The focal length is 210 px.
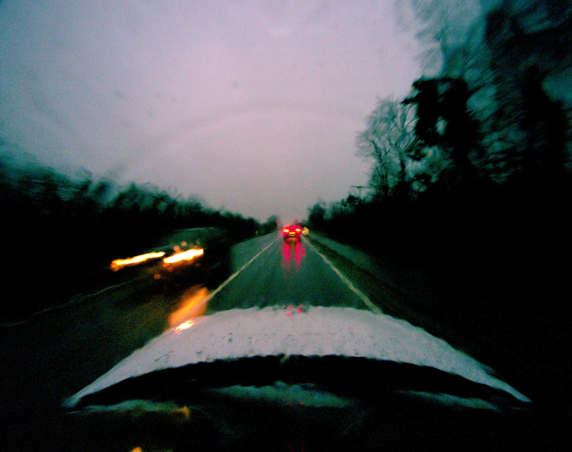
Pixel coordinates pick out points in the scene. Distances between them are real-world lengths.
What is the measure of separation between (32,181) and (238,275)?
23.8m

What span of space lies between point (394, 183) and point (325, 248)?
71.8 feet

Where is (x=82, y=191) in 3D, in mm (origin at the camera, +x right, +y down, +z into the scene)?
(-19500, -3072, 20151)

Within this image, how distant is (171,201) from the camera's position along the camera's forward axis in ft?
102

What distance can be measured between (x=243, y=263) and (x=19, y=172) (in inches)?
810

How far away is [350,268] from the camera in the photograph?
7858 millimetres

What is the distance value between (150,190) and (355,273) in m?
31.3

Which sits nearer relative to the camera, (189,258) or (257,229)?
(189,258)

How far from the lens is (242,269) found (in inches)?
301

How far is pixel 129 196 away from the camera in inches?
977

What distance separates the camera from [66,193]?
63.9 ft

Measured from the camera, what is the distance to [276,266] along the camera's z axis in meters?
8.25

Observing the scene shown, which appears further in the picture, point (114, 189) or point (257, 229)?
point (257, 229)

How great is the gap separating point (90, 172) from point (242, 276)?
74.6ft

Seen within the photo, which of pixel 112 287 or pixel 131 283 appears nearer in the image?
pixel 112 287

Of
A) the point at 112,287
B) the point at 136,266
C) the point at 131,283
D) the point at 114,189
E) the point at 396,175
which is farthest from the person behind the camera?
the point at 396,175

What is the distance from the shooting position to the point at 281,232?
21449 mm

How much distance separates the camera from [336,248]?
16254 millimetres

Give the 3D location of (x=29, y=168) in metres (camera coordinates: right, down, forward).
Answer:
(-21.77, -4.59, 17.85)

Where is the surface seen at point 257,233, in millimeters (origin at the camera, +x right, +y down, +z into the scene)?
(-5666, 1505, 37344)

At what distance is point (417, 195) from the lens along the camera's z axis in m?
31.7

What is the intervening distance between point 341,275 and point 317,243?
13.6 m

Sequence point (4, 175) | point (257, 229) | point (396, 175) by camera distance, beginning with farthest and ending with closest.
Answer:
point (257, 229), point (396, 175), point (4, 175)
